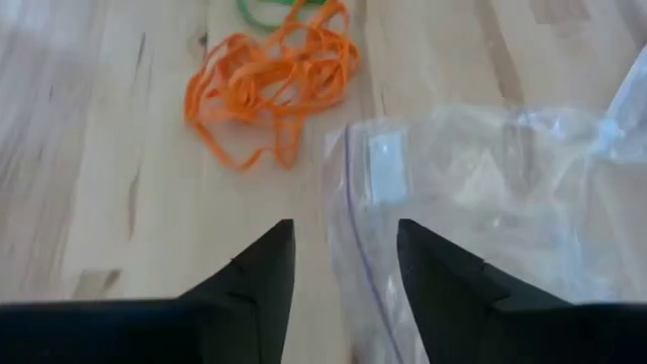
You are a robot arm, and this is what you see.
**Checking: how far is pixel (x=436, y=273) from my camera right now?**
About 0.080 meters from the camera.

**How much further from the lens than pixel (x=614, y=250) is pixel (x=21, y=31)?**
Just about 0.070 meters.

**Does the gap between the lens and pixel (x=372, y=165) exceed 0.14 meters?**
yes

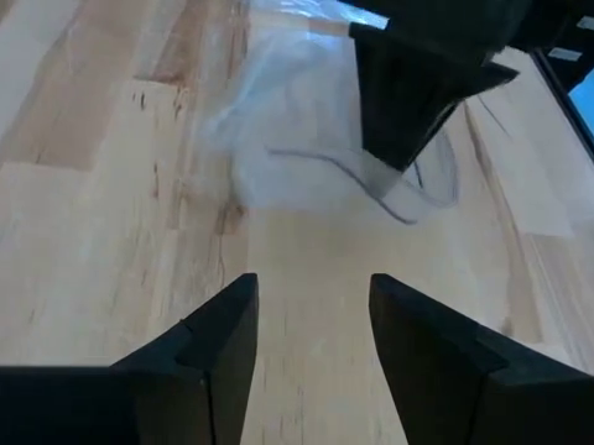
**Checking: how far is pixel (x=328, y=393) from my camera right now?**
About 0.180 meters from the camera.

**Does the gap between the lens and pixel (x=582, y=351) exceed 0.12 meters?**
yes

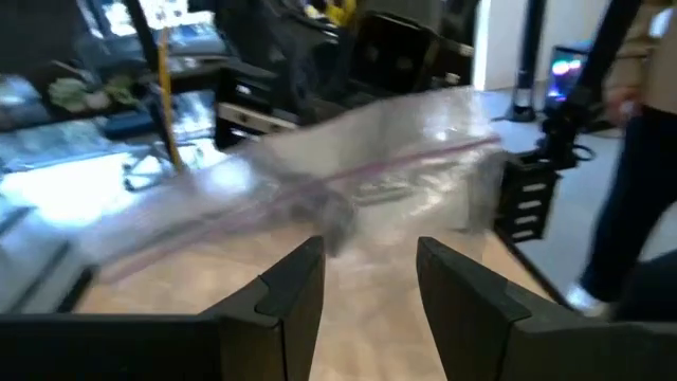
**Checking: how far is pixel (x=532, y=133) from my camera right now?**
About 2.391 meters from the camera.

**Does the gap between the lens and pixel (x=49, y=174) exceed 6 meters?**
no

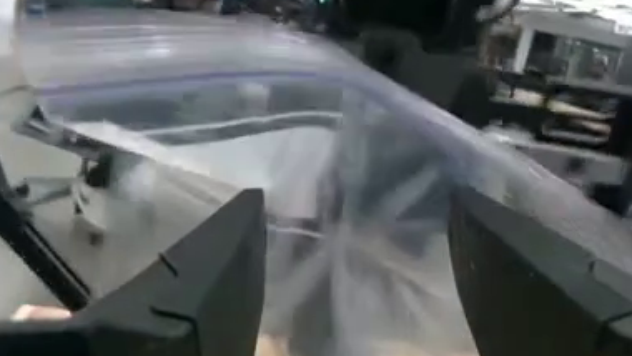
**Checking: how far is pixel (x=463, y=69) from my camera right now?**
About 0.171 meters from the camera.

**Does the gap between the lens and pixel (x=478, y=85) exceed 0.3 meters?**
no

